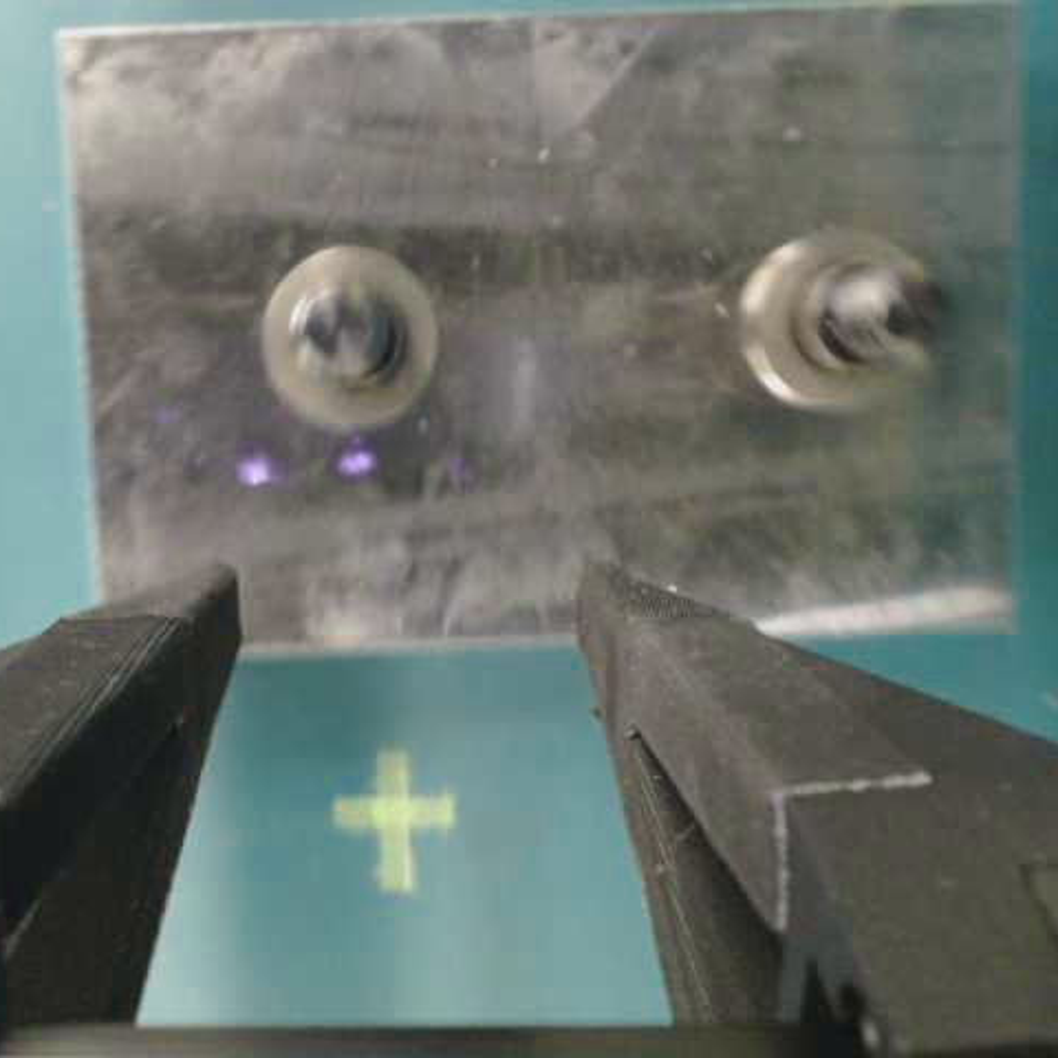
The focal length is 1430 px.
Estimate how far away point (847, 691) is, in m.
0.11
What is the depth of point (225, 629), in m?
0.15
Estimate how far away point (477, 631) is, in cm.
23.4
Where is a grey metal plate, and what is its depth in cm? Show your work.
Pixel: (585, 181)
Edge pixels: (90, 344), (1008, 314)
Size in the image = √((1008 − 90)² + (344 − 314)²) = 918 px
Physical size ≈ 14.5 cm
Distance = focal length × physical size / size in the image = 1430 × 14.5 / 918 = 22.6 cm
